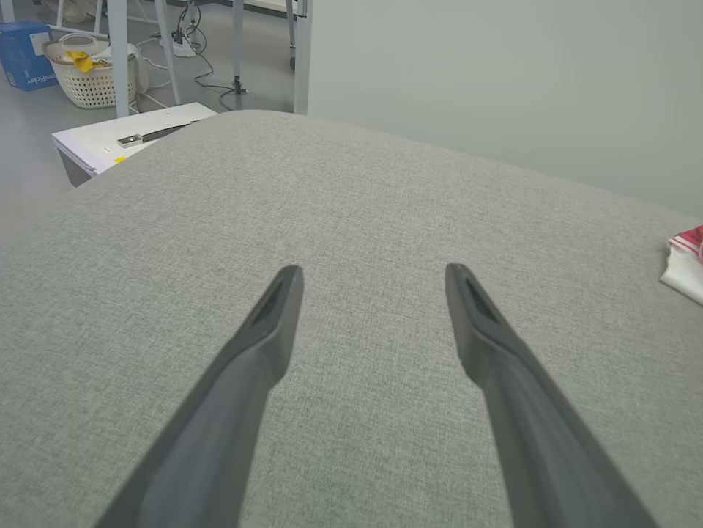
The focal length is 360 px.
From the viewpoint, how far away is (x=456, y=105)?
0.574 meters

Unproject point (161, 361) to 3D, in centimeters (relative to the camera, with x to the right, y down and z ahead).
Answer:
(-9.2, 4.8, 17.5)

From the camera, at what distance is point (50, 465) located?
5.58 inches

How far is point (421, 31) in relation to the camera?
52.6 cm

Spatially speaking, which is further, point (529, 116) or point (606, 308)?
point (529, 116)

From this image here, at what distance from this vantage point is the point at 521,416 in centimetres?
6.6

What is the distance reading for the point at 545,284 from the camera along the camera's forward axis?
9.55 inches

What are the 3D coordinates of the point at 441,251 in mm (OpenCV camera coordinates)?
(64, -9, 253)

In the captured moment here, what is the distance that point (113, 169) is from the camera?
11.75 inches

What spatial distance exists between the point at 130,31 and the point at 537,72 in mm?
1935

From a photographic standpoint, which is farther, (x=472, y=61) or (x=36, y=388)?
(x=472, y=61)

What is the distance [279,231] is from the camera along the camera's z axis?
0.250 meters

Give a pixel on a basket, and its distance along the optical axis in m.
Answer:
(86, 79), 0.955 m

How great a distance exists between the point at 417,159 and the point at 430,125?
28.3cm

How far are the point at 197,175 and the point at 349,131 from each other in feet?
0.606

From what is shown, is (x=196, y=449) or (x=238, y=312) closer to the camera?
(x=196, y=449)

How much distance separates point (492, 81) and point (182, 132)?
453mm

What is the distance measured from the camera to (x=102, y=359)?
17.2cm
